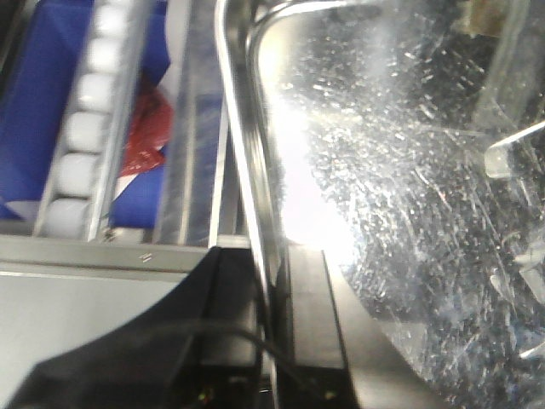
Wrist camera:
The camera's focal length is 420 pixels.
point 507,227 depth value: 27.2 centimeters
point 117,160 depth value: 30.9 centimeters
est. distance point 117,160 to point 278,253: 23.1 centimeters
point 278,253 depth from viewpoint: 10.9 centimeters
point 376,383 z distance from camera: 6.7 centimeters
point 430,313-point 205,336 closer to camera: Point 205,336
